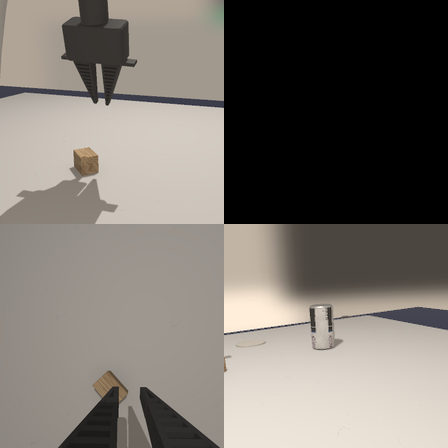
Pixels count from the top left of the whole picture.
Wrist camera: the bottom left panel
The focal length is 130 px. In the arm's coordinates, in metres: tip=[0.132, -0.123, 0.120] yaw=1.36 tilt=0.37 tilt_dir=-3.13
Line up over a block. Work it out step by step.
Block: at (108, 383)
Going straight down, the gripper lands at: (129, 380)
Offset right in the picture ~ -0.034 m
Offset up in the picture ~ -0.003 m
Picture right, in the arm's axes = (cos(yaw), sin(yaw)) = (cos(1.36), sin(1.36)) = (0.209, 0.978)
Picture up, in the arm's axes = (-sin(yaw), cos(yaw)) = (-0.978, 0.209)
Move = offset right * picture right + offset up * picture up = -0.034 * (0.209, 0.978) + (-0.003) * (-0.978, 0.209) = (-0.004, -0.034) m
Goal = tip + move = (0.132, -0.123) + (-0.004, -0.034) = (0.128, -0.157) m
Distance to move = sqrt((-0.004)**2 + (-0.034)**2) = 0.034 m
Lined up already (within 0.02 m)? 0.034 >= 0.02, so no
